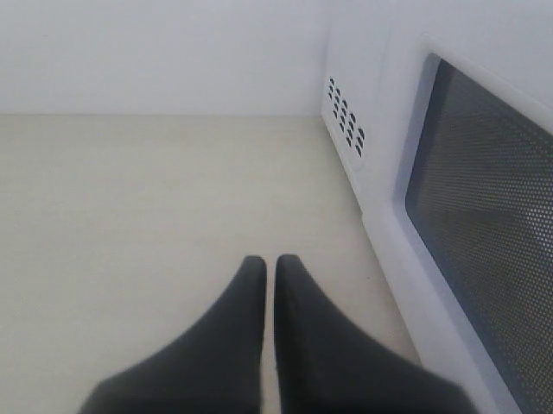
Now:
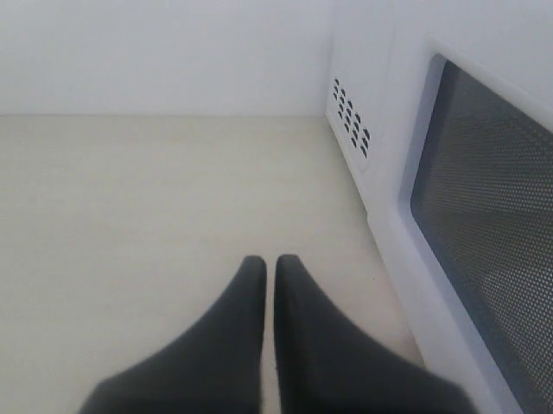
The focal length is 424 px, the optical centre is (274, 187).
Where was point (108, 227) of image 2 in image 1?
[102, 228]
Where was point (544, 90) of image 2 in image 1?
[539, 88]
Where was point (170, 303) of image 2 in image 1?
[166, 304]
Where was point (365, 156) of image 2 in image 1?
[360, 155]
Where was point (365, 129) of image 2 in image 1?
[359, 129]
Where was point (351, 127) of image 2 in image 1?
[346, 126]
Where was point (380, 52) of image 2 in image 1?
[375, 51]
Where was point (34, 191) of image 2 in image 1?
[28, 192]
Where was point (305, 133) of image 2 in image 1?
[300, 133]
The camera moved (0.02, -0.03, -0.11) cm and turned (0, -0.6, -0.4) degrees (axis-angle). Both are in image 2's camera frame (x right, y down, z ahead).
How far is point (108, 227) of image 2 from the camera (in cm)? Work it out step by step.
Match in image 1: (102, 228)
Lens distortion: small
Corrected for the turn = (102, 228) rotated by (0, 0.6, 0.4) degrees = (107, 227)
Disparity in x = 107 - 108 = -1 px, too small to triangulate
Depth by eye ≈ 43.2 cm
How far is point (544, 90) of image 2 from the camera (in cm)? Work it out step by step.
Match in image 1: (539, 88)
Lens distortion: small
Corrected for the turn = (539, 88) rotated by (0, 0.6, 0.4) degrees = (546, 89)
Disparity in x = 546 - 544 = 2 px, too small to triangulate
Depth by eye ≈ 18.2 cm
